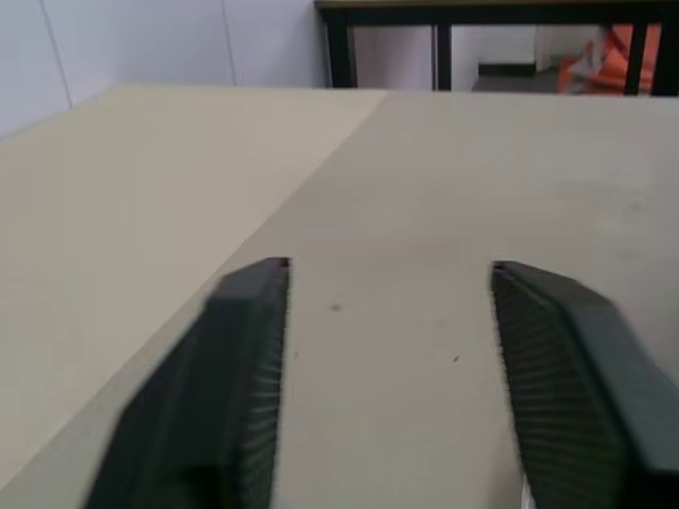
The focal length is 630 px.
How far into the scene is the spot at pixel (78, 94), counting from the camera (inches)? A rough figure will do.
30 inches from the camera.
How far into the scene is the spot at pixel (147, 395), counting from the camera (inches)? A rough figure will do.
3 inches from the camera.
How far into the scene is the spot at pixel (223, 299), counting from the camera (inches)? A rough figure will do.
3 inches from the camera.
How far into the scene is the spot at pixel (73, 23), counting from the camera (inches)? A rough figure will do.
29 inches from the camera.
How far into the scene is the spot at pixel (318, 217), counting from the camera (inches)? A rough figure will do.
18 inches from the camera.
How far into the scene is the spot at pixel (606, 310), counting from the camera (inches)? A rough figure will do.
3 inches from the camera.
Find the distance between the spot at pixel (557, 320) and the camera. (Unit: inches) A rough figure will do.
About 3 inches from the camera.
